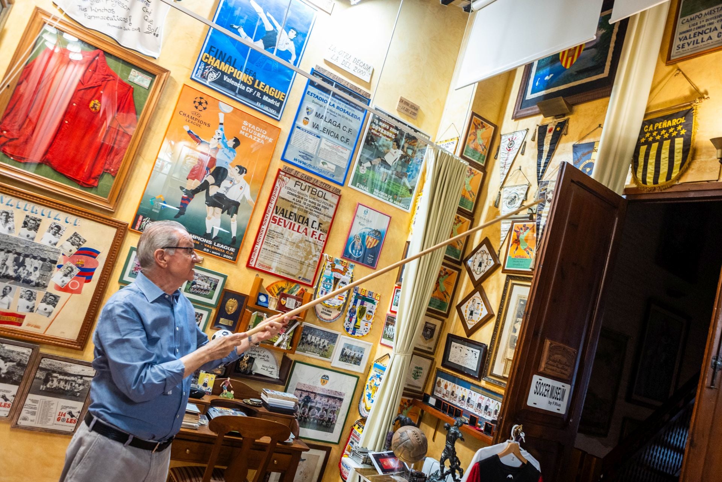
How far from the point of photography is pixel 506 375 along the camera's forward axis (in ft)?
13.0

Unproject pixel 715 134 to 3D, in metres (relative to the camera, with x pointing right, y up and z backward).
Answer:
(2.31, 0.69, -3.12)

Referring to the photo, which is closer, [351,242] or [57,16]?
[57,16]

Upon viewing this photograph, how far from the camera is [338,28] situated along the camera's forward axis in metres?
4.55

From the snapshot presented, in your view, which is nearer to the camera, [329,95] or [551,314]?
[551,314]

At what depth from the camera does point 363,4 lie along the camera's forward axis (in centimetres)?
471

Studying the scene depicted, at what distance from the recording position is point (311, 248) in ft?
14.4

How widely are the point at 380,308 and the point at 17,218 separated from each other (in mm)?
3077

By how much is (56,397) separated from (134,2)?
2970mm

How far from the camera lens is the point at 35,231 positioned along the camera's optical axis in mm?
3326

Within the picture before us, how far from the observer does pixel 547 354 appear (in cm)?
312

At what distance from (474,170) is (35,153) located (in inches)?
147

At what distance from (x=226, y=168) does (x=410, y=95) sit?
2.13 metres

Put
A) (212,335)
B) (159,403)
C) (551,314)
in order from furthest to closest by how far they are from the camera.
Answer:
(212,335) > (551,314) > (159,403)

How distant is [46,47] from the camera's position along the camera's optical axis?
3.31 meters

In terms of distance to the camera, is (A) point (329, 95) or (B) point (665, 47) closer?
(B) point (665, 47)

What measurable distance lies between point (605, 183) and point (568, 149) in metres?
0.80

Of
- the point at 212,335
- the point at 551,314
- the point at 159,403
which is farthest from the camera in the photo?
the point at 212,335

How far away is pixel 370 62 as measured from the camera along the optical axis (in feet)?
15.6

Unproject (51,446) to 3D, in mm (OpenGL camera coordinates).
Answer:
(-2222, -1471, -3432)

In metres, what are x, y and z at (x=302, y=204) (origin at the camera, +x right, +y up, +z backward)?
(-0.53, 0.33, -4.35)

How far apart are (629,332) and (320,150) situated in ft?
12.0

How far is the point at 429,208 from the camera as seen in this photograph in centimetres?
446
